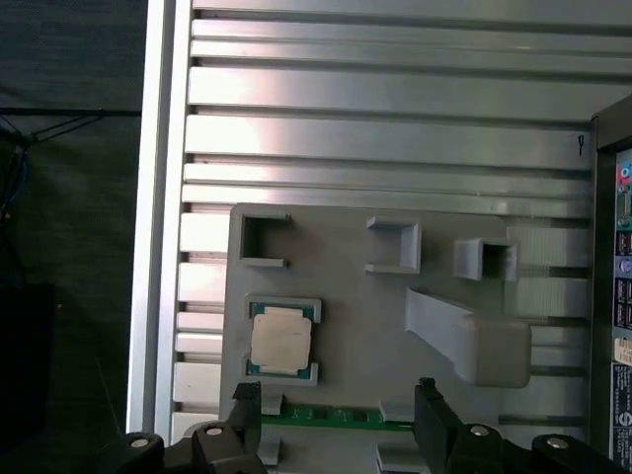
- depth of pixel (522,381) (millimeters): 166
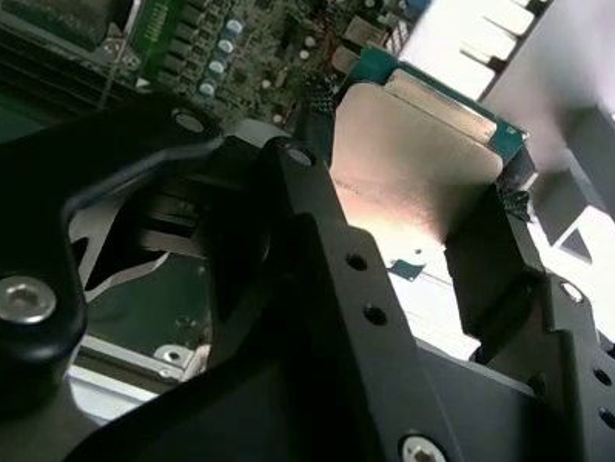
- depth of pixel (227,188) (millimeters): 105
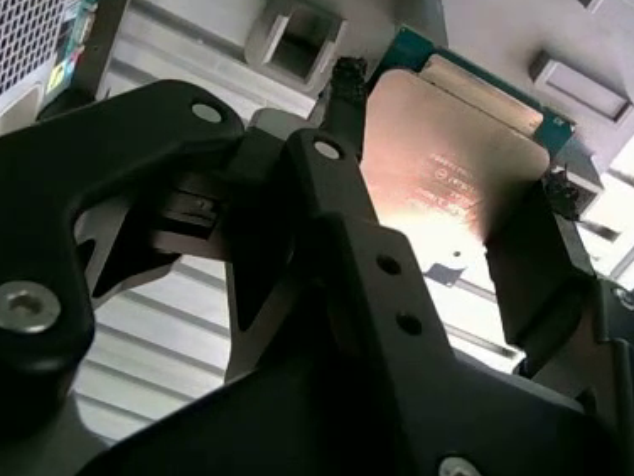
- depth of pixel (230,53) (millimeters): 376
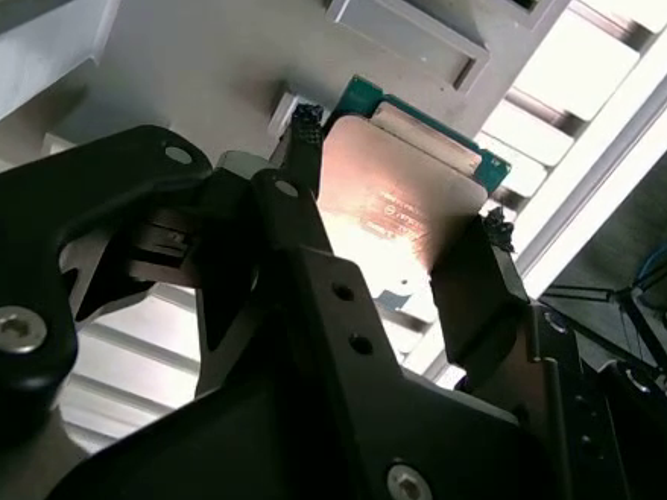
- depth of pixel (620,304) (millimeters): 1192
